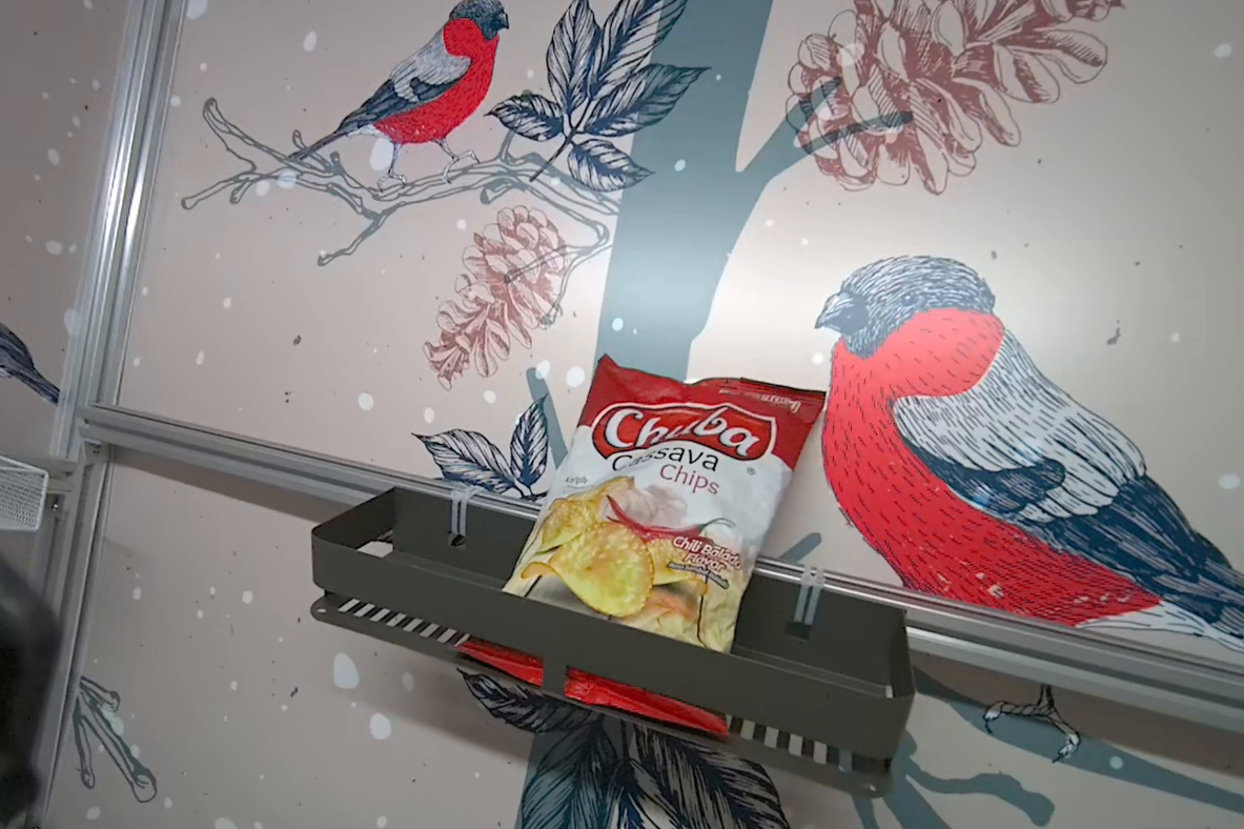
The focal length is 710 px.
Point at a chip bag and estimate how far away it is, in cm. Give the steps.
Pixel: (671, 478)
Edge pixels: (568, 455), (766, 531)
Size in pixels = sqrt((766 - 568)^2 + (531 - 455)^2) = 212 px
Actual size ≈ 15.8 cm
Depth = focal length * actual size / size in pixels = 710 * 15.8 / 212 = 52.9 cm
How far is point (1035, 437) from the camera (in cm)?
50.9
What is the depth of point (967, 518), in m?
0.525
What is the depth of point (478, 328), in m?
0.660
